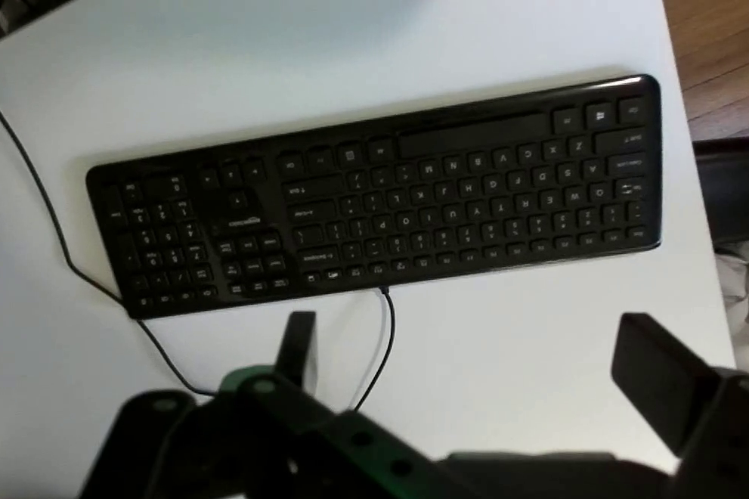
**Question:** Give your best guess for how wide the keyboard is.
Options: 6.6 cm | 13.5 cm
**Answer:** 13.5 cm

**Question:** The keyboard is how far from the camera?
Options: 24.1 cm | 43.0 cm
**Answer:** 43.0 cm

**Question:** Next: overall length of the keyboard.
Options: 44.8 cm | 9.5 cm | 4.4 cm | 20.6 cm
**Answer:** 44.8 cm

